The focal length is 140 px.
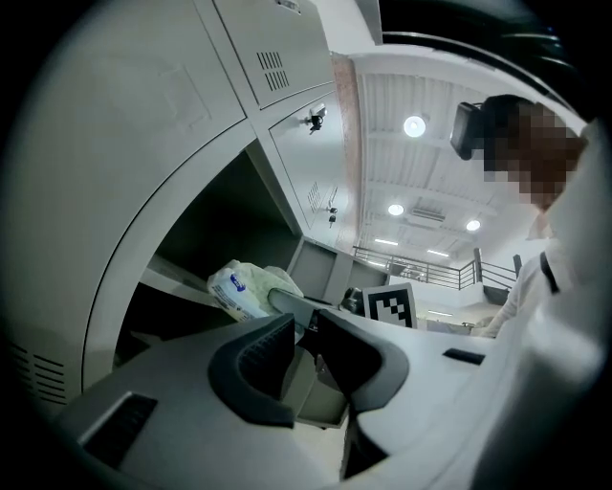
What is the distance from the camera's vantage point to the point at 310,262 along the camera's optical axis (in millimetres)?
360

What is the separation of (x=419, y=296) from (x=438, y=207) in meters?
3.11

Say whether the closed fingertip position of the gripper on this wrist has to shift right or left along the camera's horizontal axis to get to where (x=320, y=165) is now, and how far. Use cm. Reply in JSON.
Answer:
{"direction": "right", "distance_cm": 3.0}

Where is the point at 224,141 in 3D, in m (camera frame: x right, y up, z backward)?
(-0.094, 0.117, -0.130)

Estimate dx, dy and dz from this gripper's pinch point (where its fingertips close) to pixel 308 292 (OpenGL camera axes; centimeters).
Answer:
(-0.5, -6.1, -22.1)

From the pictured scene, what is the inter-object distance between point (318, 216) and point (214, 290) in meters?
0.35

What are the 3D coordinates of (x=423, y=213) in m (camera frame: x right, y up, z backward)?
(3.928, 1.030, -4.083)

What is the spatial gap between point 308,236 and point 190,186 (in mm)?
311

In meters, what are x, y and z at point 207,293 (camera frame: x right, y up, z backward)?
(-0.167, -0.082, -0.206)

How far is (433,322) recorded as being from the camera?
386.9cm

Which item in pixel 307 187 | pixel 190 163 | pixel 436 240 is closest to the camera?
pixel 190 163

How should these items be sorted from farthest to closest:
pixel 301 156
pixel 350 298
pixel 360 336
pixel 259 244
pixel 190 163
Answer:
1. pixel 259 244
2. pixel 301 156
3. pixel 350 298
4. pixel 190 163
5. pixel 360 336

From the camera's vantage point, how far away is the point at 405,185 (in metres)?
3.74

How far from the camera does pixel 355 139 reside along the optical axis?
249.0 centimetres

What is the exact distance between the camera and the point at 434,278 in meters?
4.43

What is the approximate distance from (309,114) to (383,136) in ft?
13.32

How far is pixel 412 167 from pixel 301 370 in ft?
15.81

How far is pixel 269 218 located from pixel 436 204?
5432mm

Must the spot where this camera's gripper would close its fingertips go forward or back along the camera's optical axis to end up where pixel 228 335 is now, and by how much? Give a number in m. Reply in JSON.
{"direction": "back", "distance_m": 0.050}

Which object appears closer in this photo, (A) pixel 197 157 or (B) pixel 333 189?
(A) pixel 197 157

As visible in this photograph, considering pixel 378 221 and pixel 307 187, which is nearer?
pixel 307 187

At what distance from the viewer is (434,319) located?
3.93 meters

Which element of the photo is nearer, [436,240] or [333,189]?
[333,189]

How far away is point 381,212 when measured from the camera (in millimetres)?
4976

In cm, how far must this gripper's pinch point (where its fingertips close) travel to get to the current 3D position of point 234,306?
11.7

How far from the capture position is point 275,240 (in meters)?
0.39

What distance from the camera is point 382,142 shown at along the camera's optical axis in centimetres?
307.6
